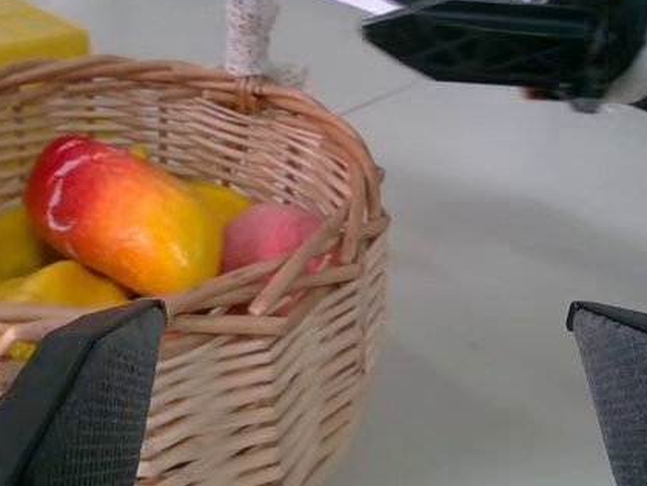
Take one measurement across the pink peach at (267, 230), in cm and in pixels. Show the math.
True size ≈ 3.8 cm
Endpoints: (224, 243), (315, 216)
Size in the image = √((315 − 224)² + (243 − 216)²) = 95 px
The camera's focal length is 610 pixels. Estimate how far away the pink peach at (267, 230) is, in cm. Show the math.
Distance from the camera = focal length × true size / size in the image = 610 × 3.8 / 95 = 24.4 cm
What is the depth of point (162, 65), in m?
0.28
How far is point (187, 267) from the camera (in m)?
0.22
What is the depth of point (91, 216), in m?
0.23
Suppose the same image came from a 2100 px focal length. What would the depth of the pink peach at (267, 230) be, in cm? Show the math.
Distance from the camera = focal length × true size / size in the image = 2100 × 3.8 / 95 = 84.0 cm
